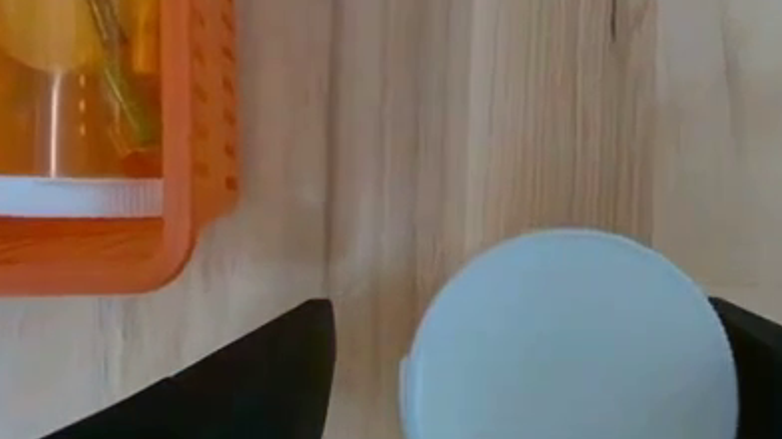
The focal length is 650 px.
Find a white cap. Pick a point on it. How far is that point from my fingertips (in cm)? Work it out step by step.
Where the fingertips would meet: at (519, 328), depth ≈ 11.0 cm
White cap: at (571, 394), depth ≈ 8.5 cm
Forward = object depth − fingertip depth = 8.5 − 11.0 = -2.5 cm
Right of the fingertips ≈ 0.5 cm
Down from the fingertips ≈ 0.4 cm
Straight-line distance = √(forward² + right² + down²) = √((-2.5)² + 0.5² + 0.4²) = 2.6 cm
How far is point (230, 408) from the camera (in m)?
0.069
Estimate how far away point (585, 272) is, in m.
0.085
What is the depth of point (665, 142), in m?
0.152
